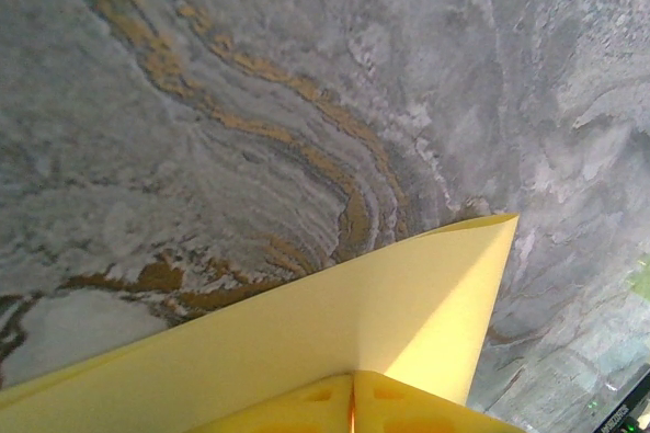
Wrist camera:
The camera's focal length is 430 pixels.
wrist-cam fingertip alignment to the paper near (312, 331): 0.6 centimeters left, 2.4 centimeters up
